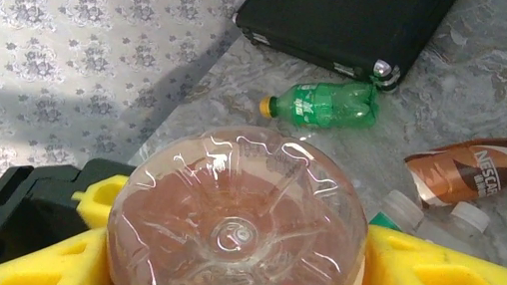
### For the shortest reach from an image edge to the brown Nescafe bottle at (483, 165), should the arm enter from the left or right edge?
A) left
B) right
B)

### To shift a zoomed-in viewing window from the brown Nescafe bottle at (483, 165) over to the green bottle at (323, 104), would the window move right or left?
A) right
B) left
B)

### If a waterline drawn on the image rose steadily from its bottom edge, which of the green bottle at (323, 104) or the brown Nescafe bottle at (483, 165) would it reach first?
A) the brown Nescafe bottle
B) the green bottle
A)

